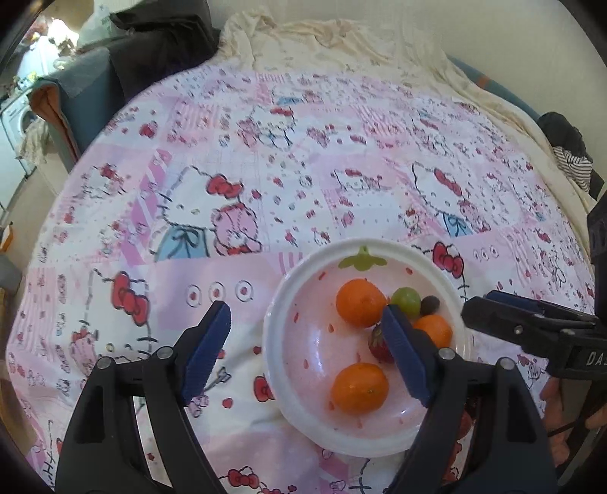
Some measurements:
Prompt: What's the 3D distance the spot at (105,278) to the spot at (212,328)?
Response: 14.9cm

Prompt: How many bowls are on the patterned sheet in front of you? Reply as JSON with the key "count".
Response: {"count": 1}

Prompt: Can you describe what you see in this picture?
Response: A black gripper reaches toward a pink and white bowl holding round orange, green and dark items, set on a bed with a Hello Kitty sheet, with a second gripper at the right.

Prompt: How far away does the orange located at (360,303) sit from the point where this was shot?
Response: 17.6cm

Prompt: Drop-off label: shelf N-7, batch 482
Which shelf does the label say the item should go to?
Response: Shelf N-7

